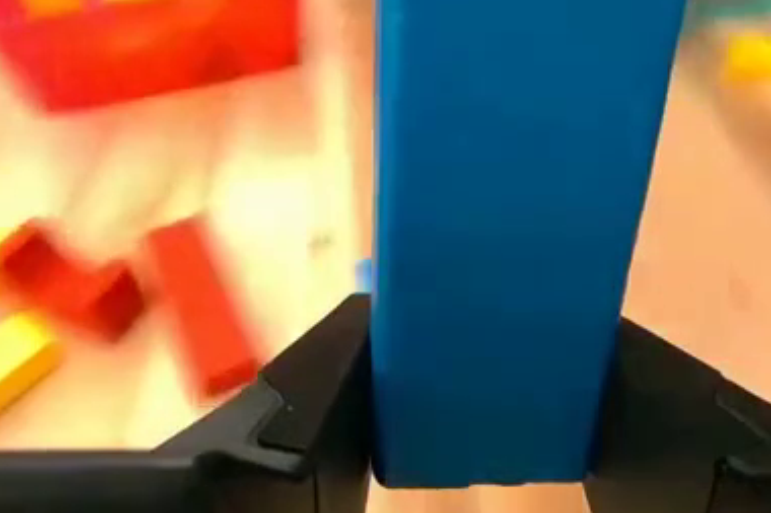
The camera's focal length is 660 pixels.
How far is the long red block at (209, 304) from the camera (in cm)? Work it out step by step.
Physical span ~ 2.5 cm
Edges: (173, 315), (231, 298)
Apparent span = sqrt((231 - 173)**2 + (315 - 298)**2) = 60 px
Distance = focal length * physical span / apparent span = 660 * 2.5 / 60 = 27.5 cm
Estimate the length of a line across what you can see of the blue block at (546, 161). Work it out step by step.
Physical span ~ 2.9 cm
Edges: (378, 159), (650, 163)
Apparent span = sqrt((650 - 378)**2 + (163 - 159)**2) = 272 px
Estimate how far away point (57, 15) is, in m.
0.352
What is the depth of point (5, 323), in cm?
27.4
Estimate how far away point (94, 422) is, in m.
0.259
